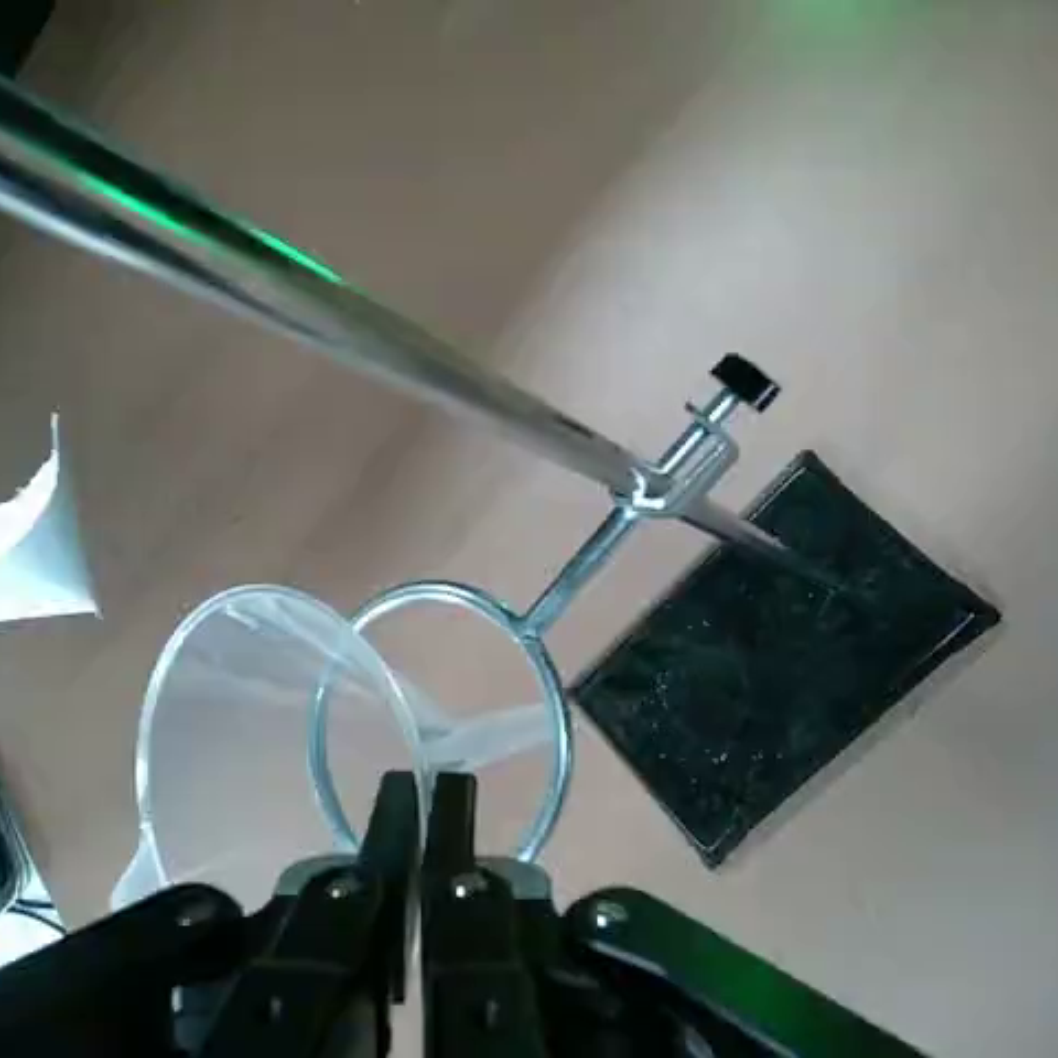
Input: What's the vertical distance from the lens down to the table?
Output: 514 millimetres
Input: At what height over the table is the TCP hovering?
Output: 377 millimetres
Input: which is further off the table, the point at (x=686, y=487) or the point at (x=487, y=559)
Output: the point at (x=686, y=487)
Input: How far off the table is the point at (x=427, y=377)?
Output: 419 millimetres
